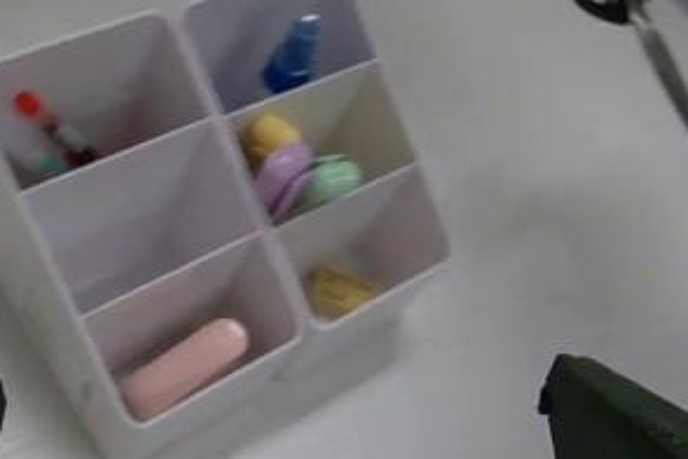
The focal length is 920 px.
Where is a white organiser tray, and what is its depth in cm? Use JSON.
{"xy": [153, 240], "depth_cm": 47.3}
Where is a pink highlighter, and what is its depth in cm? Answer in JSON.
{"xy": [195, 361], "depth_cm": 42.6}
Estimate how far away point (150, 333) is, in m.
0.429
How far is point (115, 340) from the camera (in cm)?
40.6
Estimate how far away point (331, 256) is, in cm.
50.3
